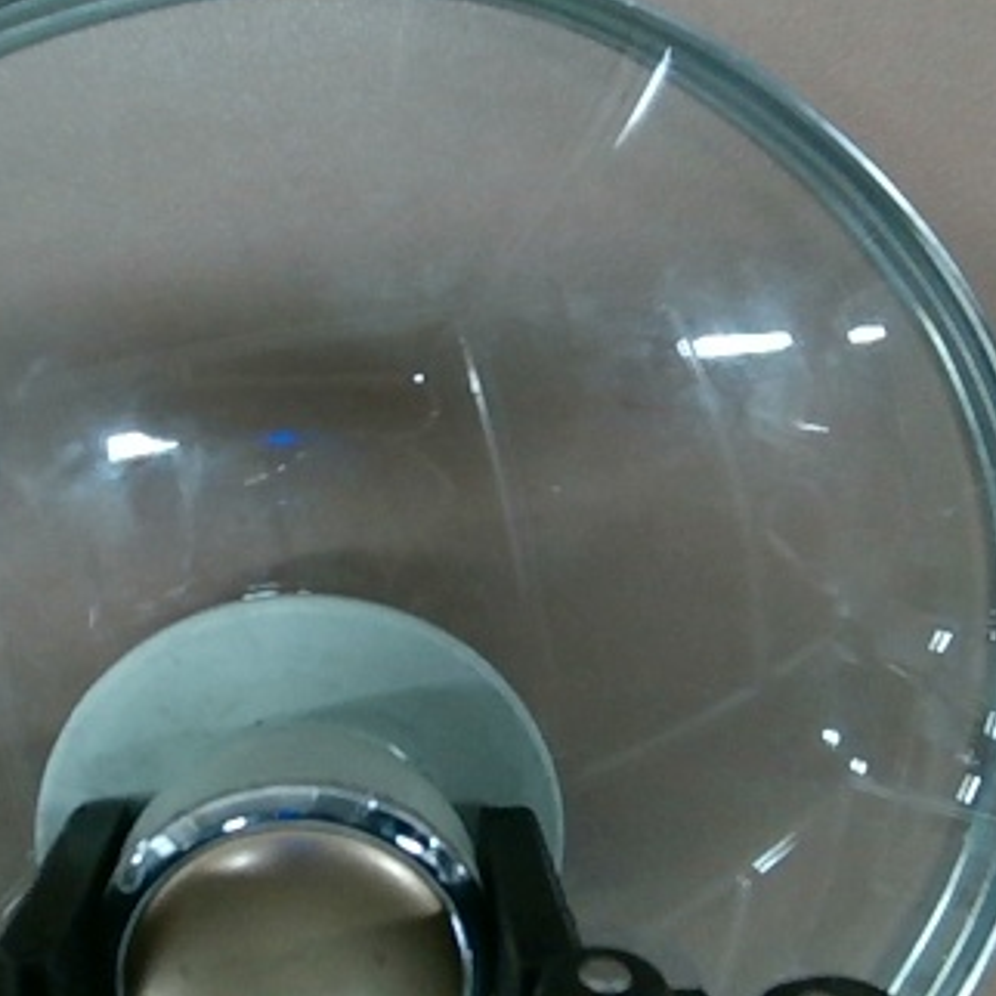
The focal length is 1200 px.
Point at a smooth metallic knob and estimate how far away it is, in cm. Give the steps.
Location: (295, 960)
Edges: (122, 975), (465, 975)
Size in the image = 465 - 122 = 343 px
Physical size ~ 3.9 cm
Depth = focal length * physical size / size in the image = 1200 * 3.9 / 343 = 13.6 cm
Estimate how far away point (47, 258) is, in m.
0.176
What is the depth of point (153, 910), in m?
0.134
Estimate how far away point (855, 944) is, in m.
0.204
